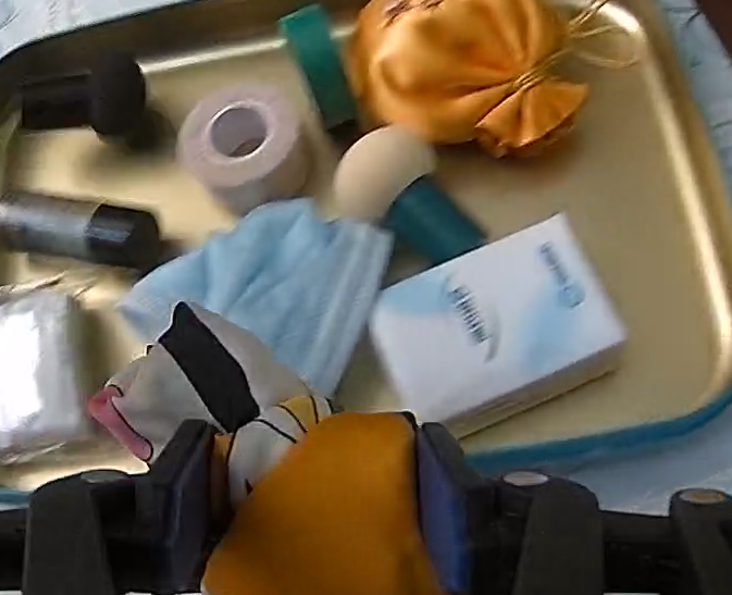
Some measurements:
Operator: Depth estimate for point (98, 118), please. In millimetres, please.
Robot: 332 millimetres.
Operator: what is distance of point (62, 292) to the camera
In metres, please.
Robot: 0.307 metres.
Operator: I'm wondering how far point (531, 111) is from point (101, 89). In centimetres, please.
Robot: 18.0 centimetres.
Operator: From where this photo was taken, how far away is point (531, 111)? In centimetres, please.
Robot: 29.6 centimetres.
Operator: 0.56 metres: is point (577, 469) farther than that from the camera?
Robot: Nope.
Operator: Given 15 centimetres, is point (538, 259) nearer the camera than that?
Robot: Nope.
